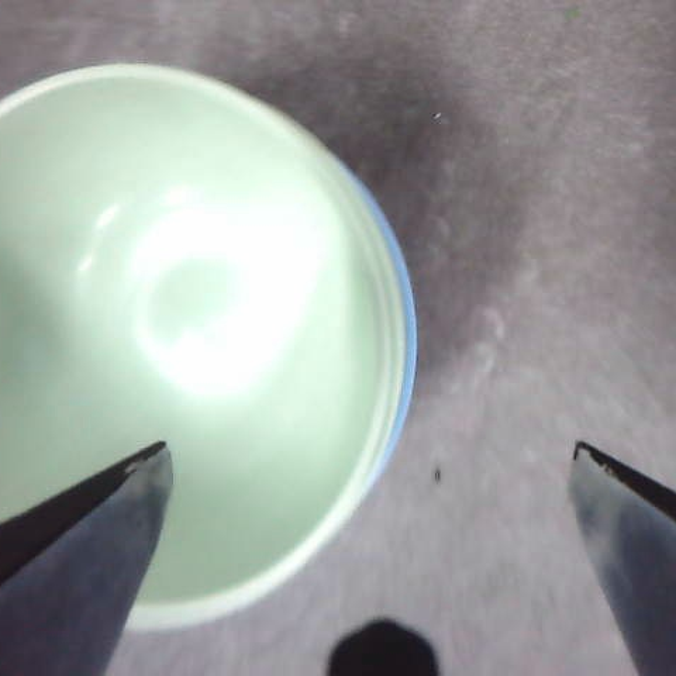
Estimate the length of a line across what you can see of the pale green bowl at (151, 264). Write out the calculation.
Physical size ≈ 14.1 cm
Opposite edges: (164, 68), (164, 626)
Size in the image = 626 - 68 = 558 px
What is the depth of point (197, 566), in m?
0.172
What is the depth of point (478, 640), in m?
0.223
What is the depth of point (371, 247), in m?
0.153
